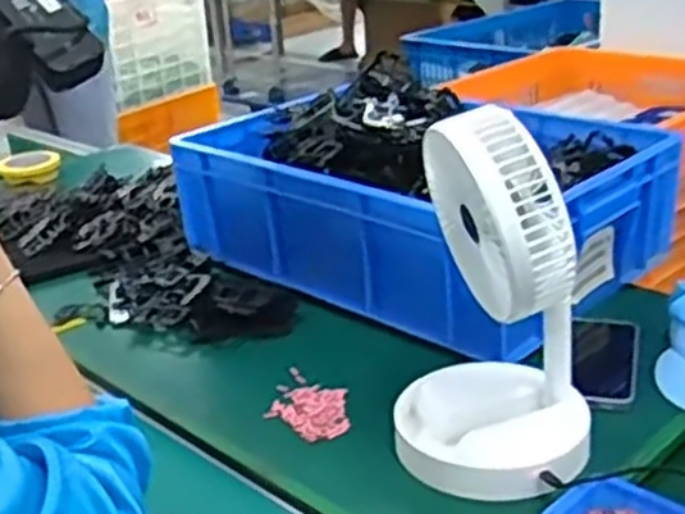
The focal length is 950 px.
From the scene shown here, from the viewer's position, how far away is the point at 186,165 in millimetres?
1138

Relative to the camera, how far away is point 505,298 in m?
0.69

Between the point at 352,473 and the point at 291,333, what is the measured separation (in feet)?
0.80

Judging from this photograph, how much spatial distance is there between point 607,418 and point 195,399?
0.38m

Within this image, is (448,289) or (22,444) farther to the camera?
(448,289)

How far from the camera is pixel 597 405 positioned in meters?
0.82

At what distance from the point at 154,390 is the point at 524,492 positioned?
38.4 cm

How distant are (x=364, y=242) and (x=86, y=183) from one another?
55.2 cm

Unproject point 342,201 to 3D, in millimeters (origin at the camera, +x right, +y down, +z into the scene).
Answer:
(0, -56, 967)

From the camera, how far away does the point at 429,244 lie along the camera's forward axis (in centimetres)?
90.8

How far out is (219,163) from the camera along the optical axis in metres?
1.09

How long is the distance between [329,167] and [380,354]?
210 millimetres

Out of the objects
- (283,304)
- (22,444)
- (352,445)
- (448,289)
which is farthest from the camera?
(283,304)

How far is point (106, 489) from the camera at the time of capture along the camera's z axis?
0.65 m

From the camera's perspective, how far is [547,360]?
0.81 meters

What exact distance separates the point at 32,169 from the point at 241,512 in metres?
0.94

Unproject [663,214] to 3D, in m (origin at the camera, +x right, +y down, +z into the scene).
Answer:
(0.349, -0.046, 1.035)

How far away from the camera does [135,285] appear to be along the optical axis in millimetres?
1093

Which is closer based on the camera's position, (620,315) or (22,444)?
(22,444)

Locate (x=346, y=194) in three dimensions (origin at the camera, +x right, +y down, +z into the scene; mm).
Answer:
(4, -63, 961)

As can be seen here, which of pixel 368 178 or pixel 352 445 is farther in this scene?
pixel 368 178

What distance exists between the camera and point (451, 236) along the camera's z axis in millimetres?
775

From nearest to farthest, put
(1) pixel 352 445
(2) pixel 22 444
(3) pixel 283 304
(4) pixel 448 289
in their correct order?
(2) pixel 22 444 < (1) pixel 352 445 < (4) pixel 448 289 < (3) pixel 283 304
